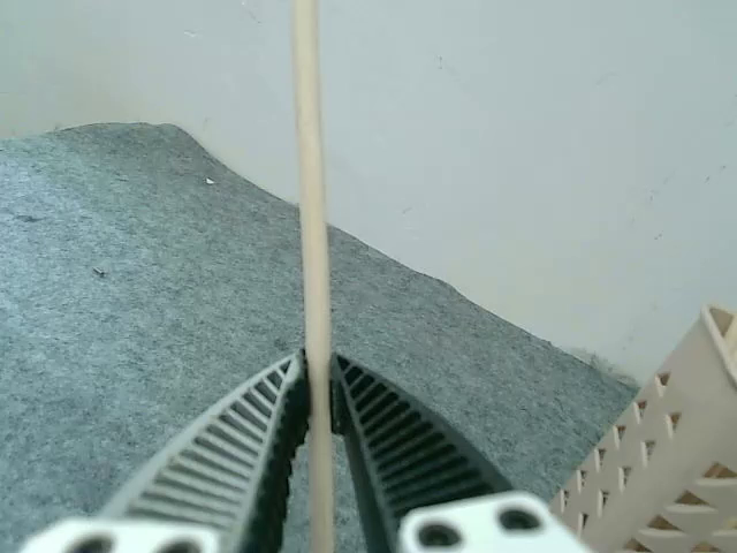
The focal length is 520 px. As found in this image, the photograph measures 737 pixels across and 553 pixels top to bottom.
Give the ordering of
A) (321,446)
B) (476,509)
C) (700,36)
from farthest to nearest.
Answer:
(700,36) > (321,446) > (476,509)

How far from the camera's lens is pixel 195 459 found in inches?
3.57

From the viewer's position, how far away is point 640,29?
34.4cm

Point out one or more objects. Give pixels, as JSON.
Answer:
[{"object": "held chopstick", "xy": [308, 173]}]

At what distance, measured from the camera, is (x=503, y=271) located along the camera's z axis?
43.5 cm

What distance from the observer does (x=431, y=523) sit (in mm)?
72

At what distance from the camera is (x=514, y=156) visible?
0.406 meters

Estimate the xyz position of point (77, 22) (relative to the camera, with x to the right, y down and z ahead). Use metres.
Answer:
(-0.224, -0.199, 0.416)

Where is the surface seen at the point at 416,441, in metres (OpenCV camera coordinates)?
(0.010, 0.031, 0.096)

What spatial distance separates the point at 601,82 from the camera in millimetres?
365

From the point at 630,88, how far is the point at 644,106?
16 millimetres

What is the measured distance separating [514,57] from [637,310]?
0.708 ft

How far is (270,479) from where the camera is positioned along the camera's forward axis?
0.090 metres

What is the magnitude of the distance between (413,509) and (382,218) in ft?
1.244

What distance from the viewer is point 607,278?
41.2cm

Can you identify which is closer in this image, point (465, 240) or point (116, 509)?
point (116, 509)

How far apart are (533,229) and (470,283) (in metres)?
0.068

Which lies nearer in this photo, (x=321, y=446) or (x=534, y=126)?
(x=321, y=446)
